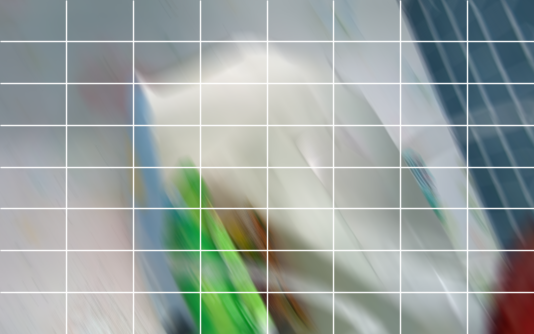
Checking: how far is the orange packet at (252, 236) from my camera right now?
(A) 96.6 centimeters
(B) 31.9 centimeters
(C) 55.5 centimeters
B
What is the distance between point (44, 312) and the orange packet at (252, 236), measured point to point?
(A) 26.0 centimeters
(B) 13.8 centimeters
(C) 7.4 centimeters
A
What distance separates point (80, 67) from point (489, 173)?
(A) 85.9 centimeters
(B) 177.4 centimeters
A
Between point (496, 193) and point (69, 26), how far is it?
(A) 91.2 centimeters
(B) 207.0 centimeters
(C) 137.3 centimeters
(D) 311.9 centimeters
A
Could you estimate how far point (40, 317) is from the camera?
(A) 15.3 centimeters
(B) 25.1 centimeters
B
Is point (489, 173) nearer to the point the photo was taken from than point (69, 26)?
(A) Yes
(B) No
B
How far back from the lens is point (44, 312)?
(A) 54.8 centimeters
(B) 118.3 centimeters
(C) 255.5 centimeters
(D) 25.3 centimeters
D
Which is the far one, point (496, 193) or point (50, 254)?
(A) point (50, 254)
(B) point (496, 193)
B
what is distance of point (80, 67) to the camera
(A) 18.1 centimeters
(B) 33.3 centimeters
B
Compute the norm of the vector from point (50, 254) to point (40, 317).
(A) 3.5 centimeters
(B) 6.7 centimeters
B
